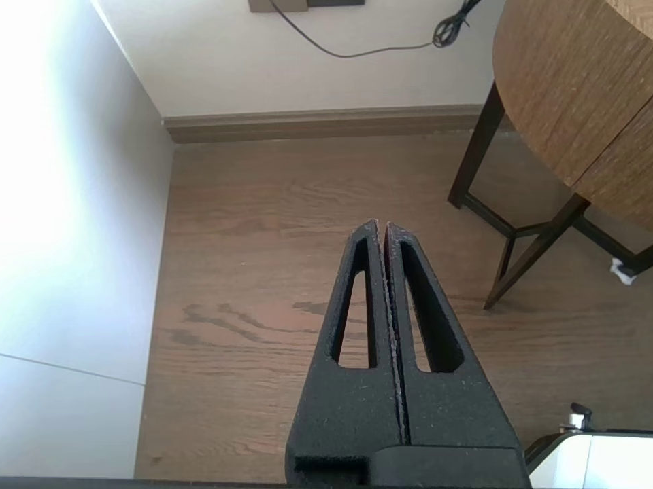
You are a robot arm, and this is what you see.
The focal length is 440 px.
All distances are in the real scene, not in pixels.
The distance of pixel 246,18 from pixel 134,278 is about 506mm.
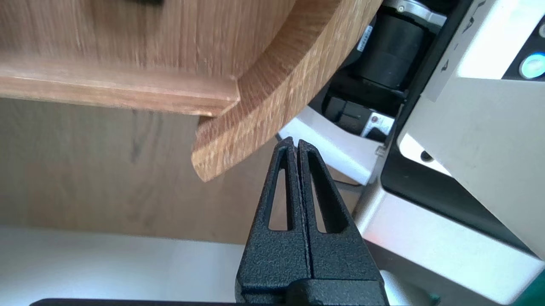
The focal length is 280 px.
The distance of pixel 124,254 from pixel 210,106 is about 913mm.
